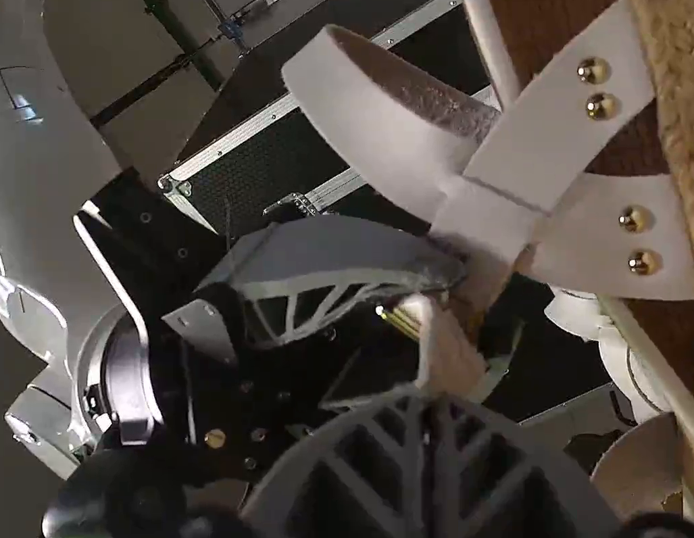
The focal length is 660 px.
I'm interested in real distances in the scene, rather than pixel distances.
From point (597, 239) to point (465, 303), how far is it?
33 millimetres

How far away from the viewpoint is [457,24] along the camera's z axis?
3.737 ft

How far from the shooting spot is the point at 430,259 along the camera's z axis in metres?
0.152

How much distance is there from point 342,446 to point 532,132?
0.259 feet

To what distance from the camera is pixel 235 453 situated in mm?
248

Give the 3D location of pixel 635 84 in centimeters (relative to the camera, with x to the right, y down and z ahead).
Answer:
(6.1, -3.9, 13.0)

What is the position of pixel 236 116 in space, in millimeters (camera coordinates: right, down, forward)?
(-233, -311, 1358)

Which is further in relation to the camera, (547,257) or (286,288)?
(286,288)

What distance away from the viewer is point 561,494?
0.087 meters

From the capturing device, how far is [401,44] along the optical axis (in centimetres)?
117.5

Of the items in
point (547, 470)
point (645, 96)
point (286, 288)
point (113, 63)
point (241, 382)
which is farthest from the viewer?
point (113, 63)

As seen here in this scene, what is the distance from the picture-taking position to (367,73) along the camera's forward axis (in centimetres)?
15.9

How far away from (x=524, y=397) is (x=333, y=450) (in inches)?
65.50

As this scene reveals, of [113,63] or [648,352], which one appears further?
[113,63]

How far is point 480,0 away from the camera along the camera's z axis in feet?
0.463

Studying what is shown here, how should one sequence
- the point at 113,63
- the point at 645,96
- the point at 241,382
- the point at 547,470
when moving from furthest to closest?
the point at 113,63, the point at 241,382, the point at 645,96, the point at 547,470

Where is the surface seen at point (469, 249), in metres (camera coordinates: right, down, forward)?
(0.027, -0.004, 0.147)

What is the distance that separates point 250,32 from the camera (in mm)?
3152

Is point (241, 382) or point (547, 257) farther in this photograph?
point (241, 382)

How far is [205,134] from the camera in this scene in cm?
140.4

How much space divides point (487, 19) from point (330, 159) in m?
1.189

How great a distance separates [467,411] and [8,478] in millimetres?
2027
